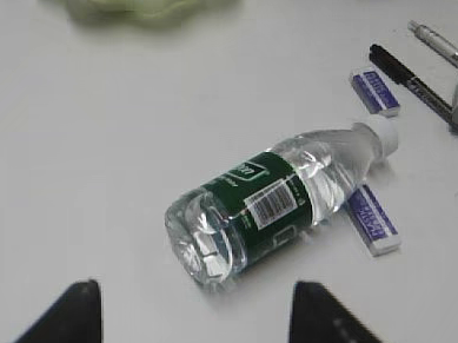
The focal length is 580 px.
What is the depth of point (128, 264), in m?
0.387
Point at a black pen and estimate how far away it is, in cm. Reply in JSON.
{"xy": [382, 58], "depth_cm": 49.8}
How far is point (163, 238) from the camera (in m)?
0.399
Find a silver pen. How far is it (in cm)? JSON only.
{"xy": [431, 38], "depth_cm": 51.5}
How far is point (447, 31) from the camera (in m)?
0.531
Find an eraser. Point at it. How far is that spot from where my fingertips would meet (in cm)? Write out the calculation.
Where the fingertips would meet: pixel (191, 320), depth ≈ 12.0 cm
Eraser: pixel (365, 81), depth ≈ 47.6 cm
Forward = object depth - fingertip depth = 47.6 - 12.0 = 35.6 cm
Right of the fingertips ≈ 14.9 cm
Down from the fingertips ≈ -10.2 cm
Straight-line distance = √(forward² + right² + down²) = √(35.6² + 14.9² + (-10.2)²) = 39.9 cm
